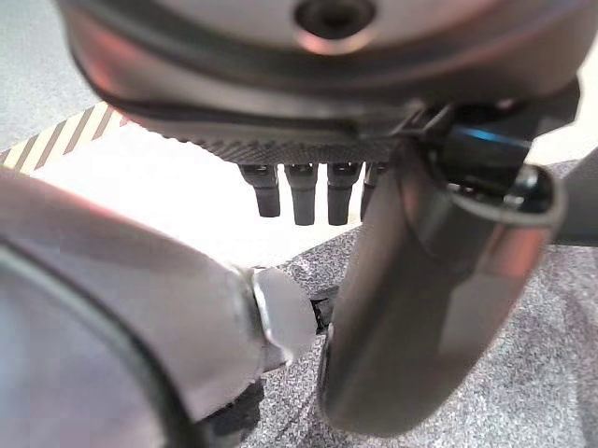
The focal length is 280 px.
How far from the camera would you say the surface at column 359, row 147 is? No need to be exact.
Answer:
It's about 8 cm away.
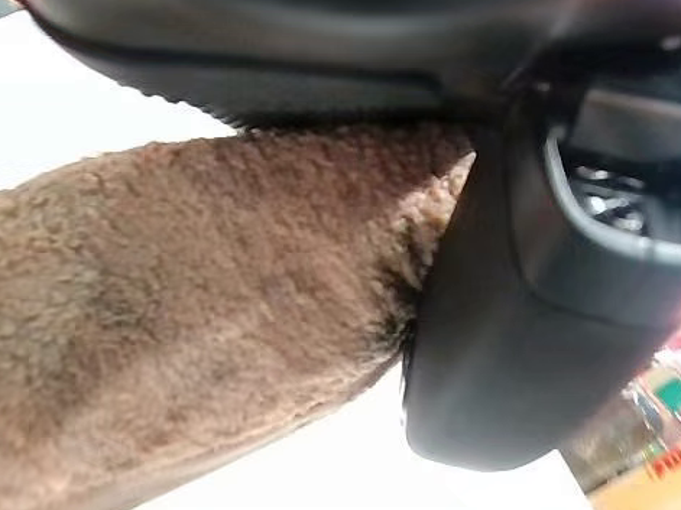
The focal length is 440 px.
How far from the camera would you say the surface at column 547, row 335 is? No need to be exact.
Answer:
It's about 6 cm away.
